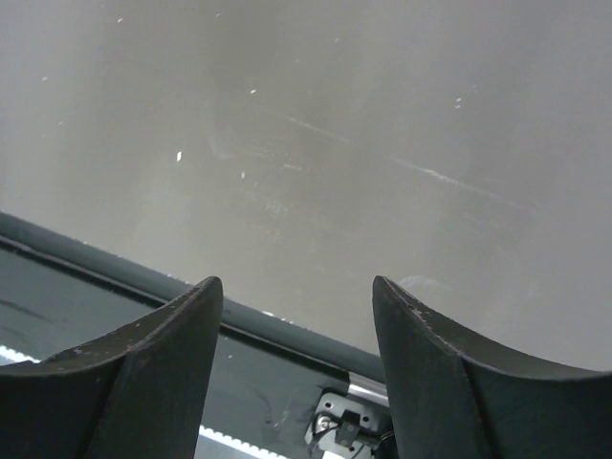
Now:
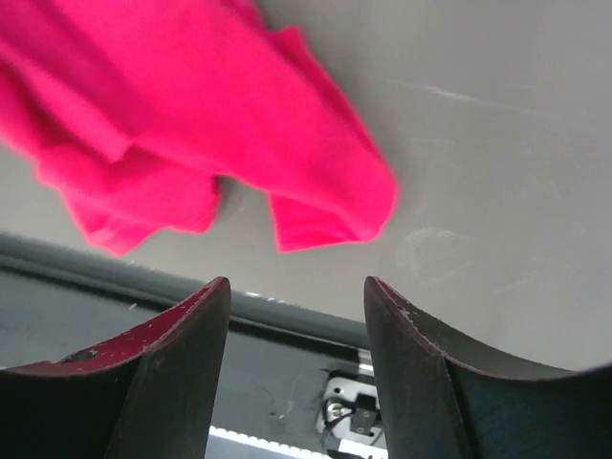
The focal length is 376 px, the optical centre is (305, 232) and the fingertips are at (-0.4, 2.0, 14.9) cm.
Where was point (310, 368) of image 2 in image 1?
[307, 383]
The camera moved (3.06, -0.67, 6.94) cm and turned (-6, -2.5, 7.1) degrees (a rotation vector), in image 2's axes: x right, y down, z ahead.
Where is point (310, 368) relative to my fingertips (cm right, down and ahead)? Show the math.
Same point in image 1: (307, 383)
Lens distortion: small
With the camera's turn undone = (307, 383) rotated by (6, 2.5, -7.1) degrees = (339, 337)
Parallax in y = 337 − 368 = -31 px
Pixels from centre = 337 − 232 = 105 px
Depth = (focal length × move down − pixels from centre × move ahead) ÷ parallax = (376 × (-0.67) − 105 × 6.94) ÷ (-31) = (-251.92 − 728.7) ÷ (-31) = -980.62 ÷ (-31) = 31.6 cm
Right of the camera = (x − centre x) × depth ÷ focal length = (310 − 305) × 31.6 ÷ 376 = 0.4 cm
Down from the camera = (y − centre y) × depth ÷ focal length = (368 − 232) × 31.6 ÷ 376 = 11.4 cm
Offset = (right, down, depth) − fingertips = (0.4, 11.4, 31.6) − (-0.4, 2.0, 14.9) = (0.8, 9.4, 16.7) cm
Between the fingers? no
